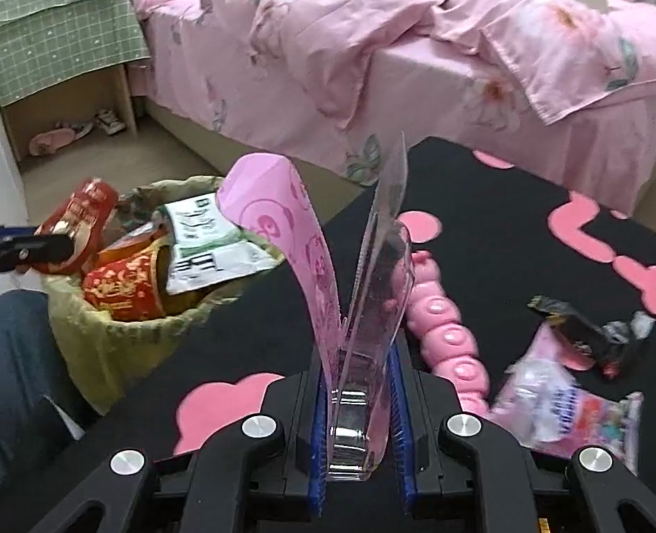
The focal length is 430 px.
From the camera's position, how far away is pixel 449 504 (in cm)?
6.7

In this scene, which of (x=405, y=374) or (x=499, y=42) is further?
(x=499, y=42)

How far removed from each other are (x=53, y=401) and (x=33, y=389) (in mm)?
22

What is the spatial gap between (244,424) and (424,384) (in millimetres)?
41

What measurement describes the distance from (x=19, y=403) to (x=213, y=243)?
0.779 ft

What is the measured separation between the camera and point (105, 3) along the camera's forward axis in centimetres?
126.7

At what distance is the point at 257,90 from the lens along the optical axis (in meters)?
0.948

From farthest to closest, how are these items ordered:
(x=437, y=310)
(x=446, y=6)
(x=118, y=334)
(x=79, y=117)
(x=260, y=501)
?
(x=79, y=117)
(x=446, y=6)
(x=118, y=334)
(x=437, y=310)
(x=260, y=501)

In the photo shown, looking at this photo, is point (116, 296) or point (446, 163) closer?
point (116, 296)

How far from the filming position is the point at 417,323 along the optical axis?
10.77 inches

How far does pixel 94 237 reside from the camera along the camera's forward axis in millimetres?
257

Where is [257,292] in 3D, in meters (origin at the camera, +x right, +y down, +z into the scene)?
(-0.052, 0.019, 0.311)

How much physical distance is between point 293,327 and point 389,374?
0.626 feet

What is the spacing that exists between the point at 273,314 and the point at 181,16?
1.261 m

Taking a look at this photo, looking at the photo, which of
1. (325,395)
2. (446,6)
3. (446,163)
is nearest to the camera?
(325,395)

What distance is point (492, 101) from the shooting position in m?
0.511

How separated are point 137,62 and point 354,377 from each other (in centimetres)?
185.0

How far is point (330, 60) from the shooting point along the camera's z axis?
0.635 meters

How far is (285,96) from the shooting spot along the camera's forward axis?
0.866 meters

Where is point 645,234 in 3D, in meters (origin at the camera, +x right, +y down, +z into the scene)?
(0.342, -0.029, 0.371)

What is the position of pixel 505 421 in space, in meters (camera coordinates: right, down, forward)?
(0.095, 0.086, 0.211)

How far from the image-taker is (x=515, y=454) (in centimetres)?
6.9

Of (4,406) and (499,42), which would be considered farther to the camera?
(499,42)
